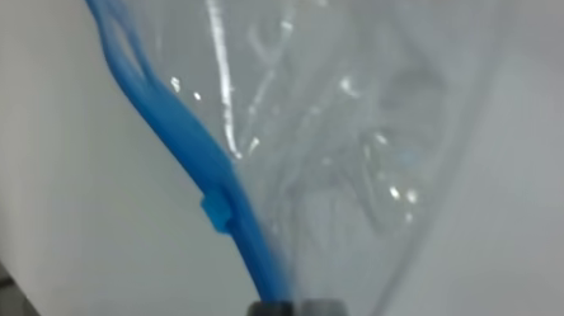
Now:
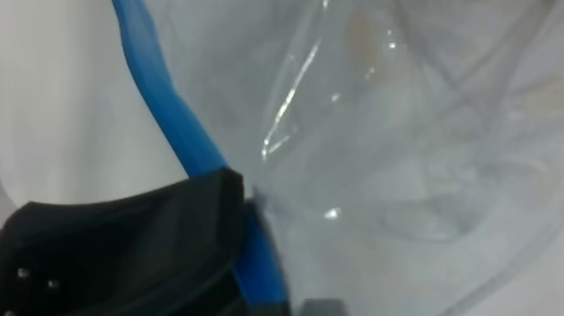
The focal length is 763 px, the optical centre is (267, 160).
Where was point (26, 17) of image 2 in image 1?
out of view
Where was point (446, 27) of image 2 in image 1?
out of view
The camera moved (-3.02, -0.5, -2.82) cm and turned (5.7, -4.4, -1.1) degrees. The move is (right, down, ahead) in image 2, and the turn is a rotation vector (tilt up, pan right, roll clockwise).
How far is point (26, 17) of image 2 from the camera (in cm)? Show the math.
In image 1: out of view, so can't triangulate
Depth by eye ≈ 66.6 cm
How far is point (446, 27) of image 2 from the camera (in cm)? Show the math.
In image 1: out of view, so can't triangulate
Depth by eye ≈ 30.6 cm
